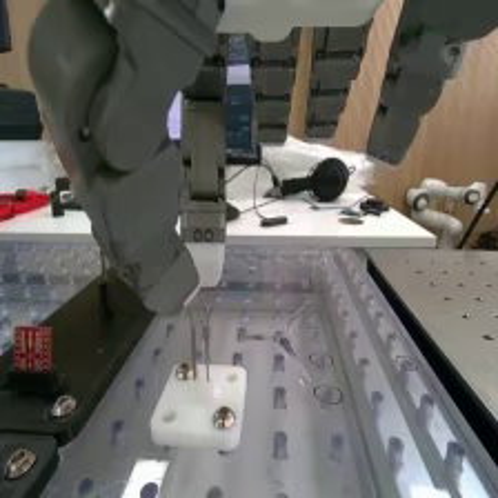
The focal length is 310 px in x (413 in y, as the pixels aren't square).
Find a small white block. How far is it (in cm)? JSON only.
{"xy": [201, 407], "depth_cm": 14.1}
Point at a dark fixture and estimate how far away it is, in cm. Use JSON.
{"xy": [83, 334], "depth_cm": 19.3}
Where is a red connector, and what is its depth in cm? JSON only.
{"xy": [34, 347], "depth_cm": 15.3}
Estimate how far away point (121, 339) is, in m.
0.188
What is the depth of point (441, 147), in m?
2.484
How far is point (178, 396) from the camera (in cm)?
14.6
